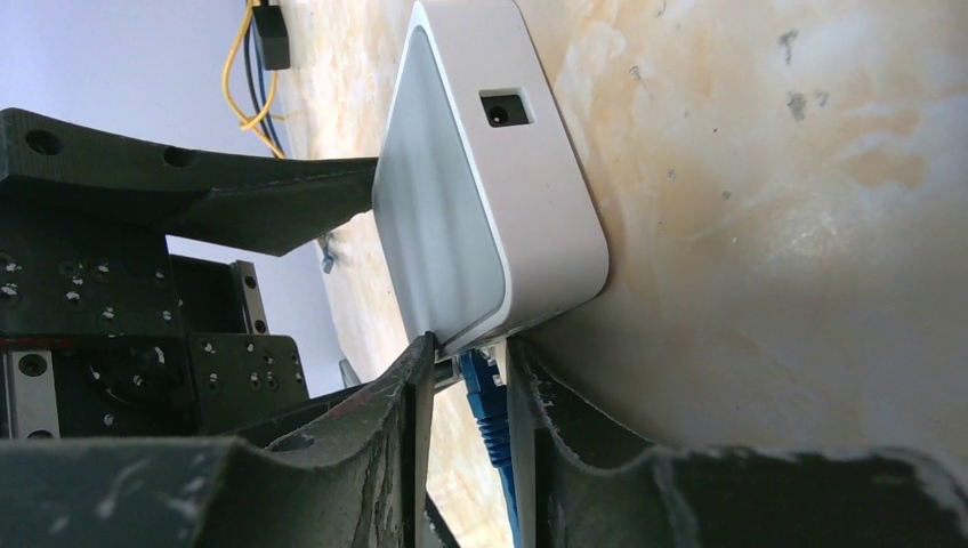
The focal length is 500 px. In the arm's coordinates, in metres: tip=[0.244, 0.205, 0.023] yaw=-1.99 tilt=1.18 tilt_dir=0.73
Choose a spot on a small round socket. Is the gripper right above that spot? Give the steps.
Small round socket: at (506, 110)
Going straight down, the gripper lands at: (510, 335)
Gap right in the picture ≈ 0.022 m
Gap up in the picture ≈ 0.071 m
Picture right, in the arm's axes = (cos(yaw), sin(yaw)) = (cos(-1.99), sin(-1.99)) = (-0.407, -0.913)
Picture up, in the arm's axes = (-sin(yaw), cos(yaw)) = (0.913, -0.407)
Move = gap right × picture right + gap up × picture up = 0.022 × (-0.407, -0.913) + 0.071 × (0.913, -0.407) = (0.056, -0.049) m
Goal = tip + move = (0.244, 0.205) + (0.056, -0.049) = (0.300, 0.156) m
Length of the move = √(0.056² + (-0.049)²) = 0.074 m
Lined up (within 0.02 m)? 0.074 ≥ 0.02, so no
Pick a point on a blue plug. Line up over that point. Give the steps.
Blue plug: at (485, 400)
Going straight down, the gripper lands at: (510, 335)
Gap right in the picture ≈ 0.018 m, after correcting for the viewing angle (in raw pixels, the point is left of the landing spot)
Gap up in the picture ≈ -0.006 m
Picture right, in the arm's axes = (cos(yaw), sin(yaw)) = (cos(-1.99), sin(-1.99)) = (-0.407, -0.913)
Picture up, in the arm's axes = (-sin(yaw), cos(yaw)) = (0.913, -0.407)
Move = gap right × picture right + gap up × picture up = 0.018 × (-0.407, -0.913) + (-0.006) × (0.913, -0.407) = (-0.013, -0.014) m
Goal = tip + move = (0.244, 0.205) + (-0.013, -0.014) = (0.231, 0.191) m
Length of the move = √((-0.013)² + (-0.014)²) = 0.019 m
Already lined up (within 0.02 m)? 0.019 < 0.02, so yes
